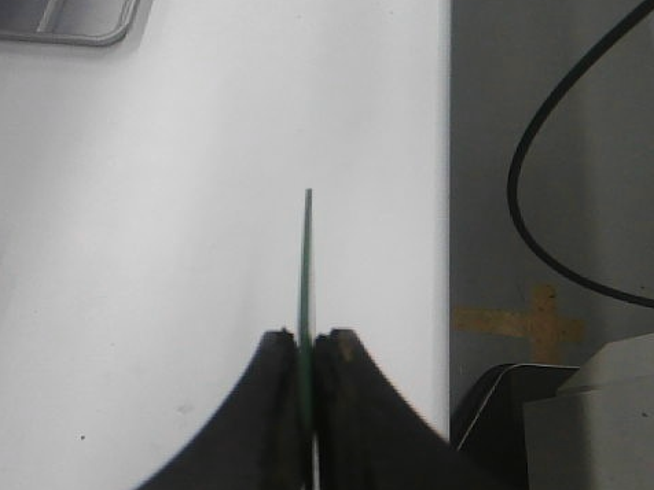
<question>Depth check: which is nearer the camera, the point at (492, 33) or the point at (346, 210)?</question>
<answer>The point at (346, 210)</answer>
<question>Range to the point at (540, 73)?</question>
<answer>Around 1207 millimetres</answer>
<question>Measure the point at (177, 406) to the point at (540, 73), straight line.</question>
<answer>Around 1082 millimetres</answer>
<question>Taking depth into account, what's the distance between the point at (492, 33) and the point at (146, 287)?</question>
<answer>Around 1088 millimetres</answer>
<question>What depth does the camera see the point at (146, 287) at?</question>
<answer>Around 316 millimetres</answer>
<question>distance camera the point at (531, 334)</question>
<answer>Around 998 millimetres</answer>
